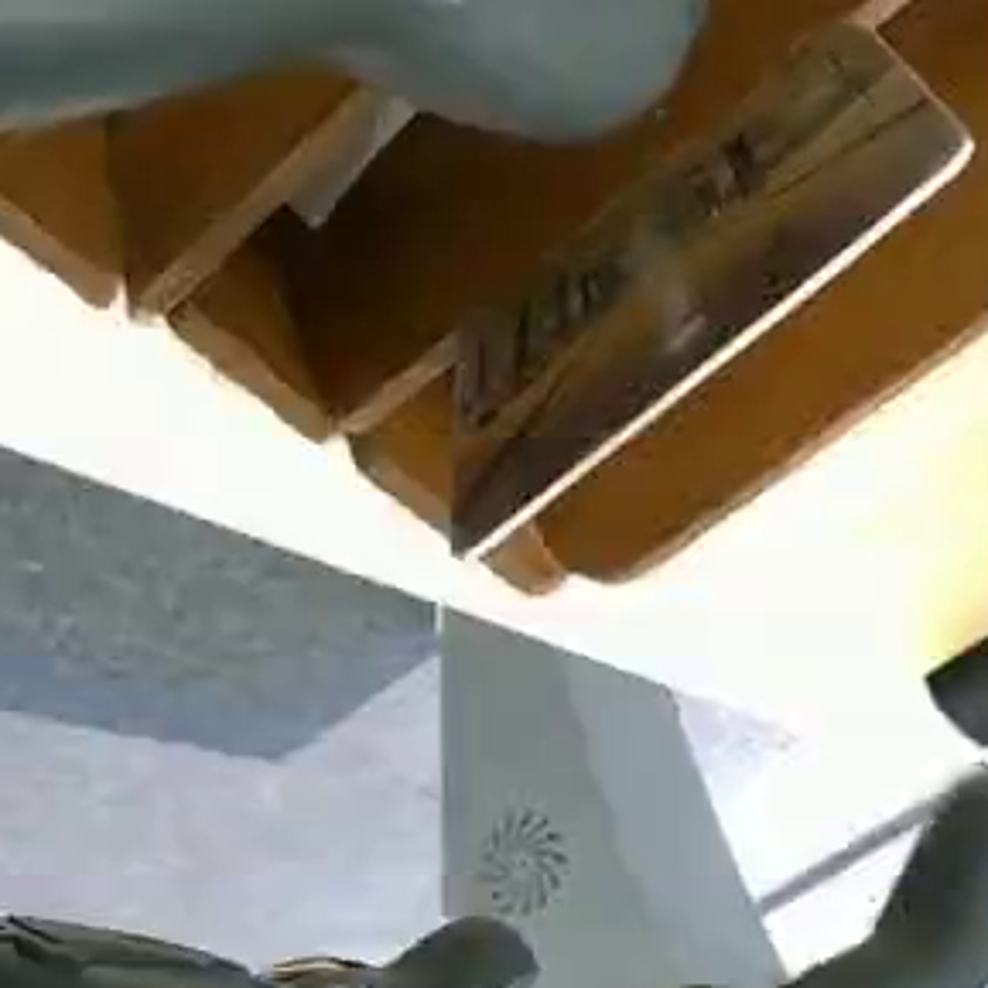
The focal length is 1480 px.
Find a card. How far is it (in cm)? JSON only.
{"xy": [705, 261], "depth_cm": 13.0}
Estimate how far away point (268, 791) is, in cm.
230.7
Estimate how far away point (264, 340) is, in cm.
15.8
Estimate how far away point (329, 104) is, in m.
0.141
